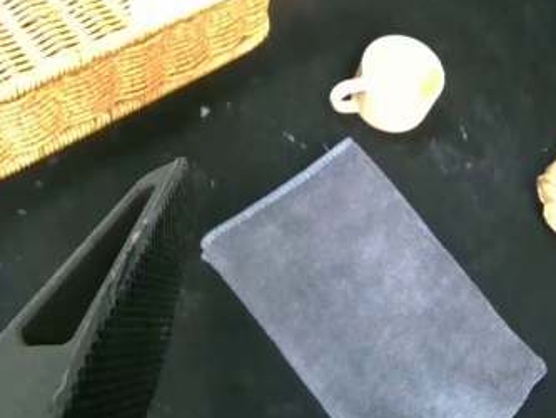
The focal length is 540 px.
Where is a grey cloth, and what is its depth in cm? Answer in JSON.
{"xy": [411, 361], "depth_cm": 28.8}
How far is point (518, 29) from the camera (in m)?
0.438
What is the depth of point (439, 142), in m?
0.369
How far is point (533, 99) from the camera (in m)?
0.408
